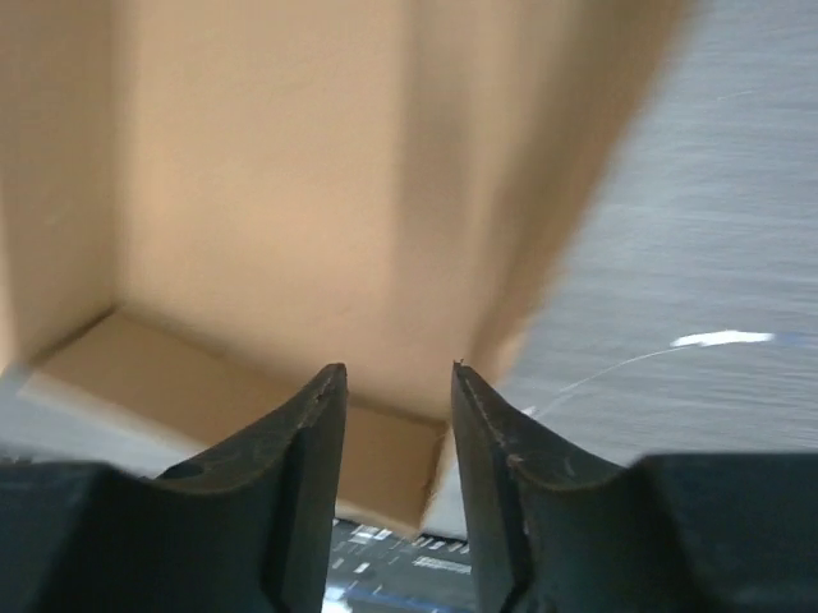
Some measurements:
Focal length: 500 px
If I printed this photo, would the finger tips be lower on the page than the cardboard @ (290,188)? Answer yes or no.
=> Yes
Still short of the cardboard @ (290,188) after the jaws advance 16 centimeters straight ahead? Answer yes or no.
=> No
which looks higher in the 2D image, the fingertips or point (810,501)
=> The fingertips
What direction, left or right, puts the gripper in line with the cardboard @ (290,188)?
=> Left
